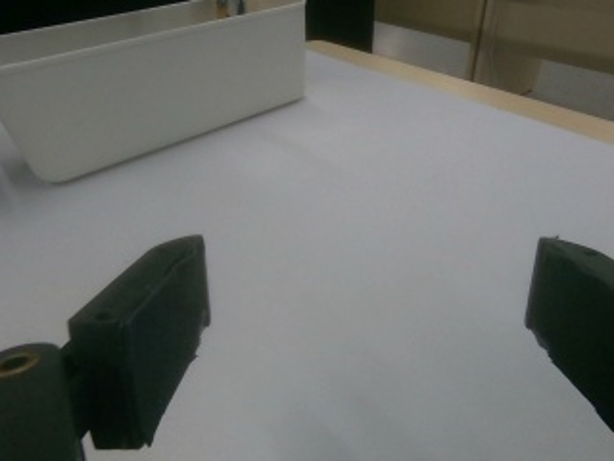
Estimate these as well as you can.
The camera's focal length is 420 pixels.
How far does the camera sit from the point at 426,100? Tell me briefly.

The estimated depth of the point at 426,100 from the camera is 43.2 cm.

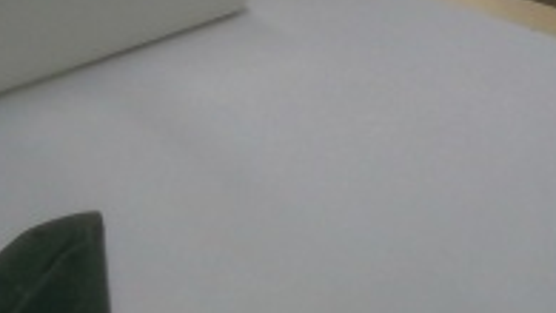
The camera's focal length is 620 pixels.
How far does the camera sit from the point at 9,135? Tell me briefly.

The estimated depth of the point at 9,135 from the camera is 34.0 cm.

